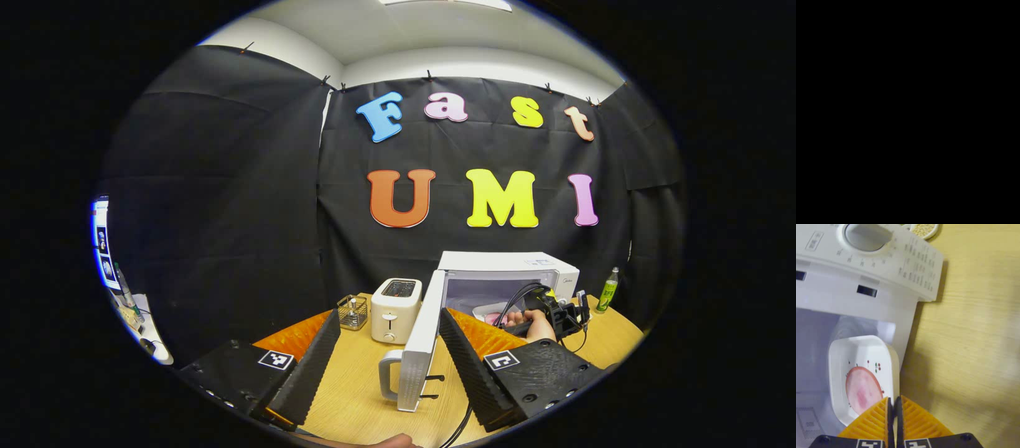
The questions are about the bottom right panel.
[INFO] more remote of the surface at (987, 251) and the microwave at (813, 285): The surface at (987, 251).
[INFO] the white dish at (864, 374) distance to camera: 19.2 centimetres.
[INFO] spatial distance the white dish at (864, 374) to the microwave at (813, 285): 14.4 centimetres.
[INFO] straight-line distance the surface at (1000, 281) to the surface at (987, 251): 5.5 centimetres.
